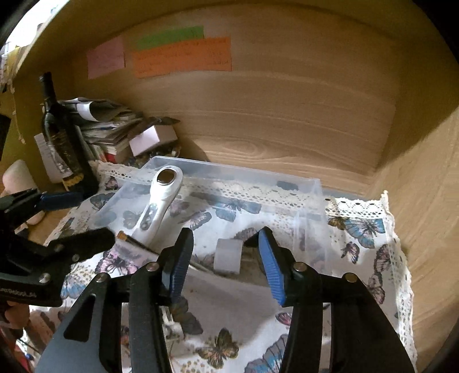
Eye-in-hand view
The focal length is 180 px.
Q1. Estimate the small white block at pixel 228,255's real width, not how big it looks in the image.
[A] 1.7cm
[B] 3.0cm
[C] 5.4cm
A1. [B]

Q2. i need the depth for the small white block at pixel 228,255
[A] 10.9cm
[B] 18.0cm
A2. [B]

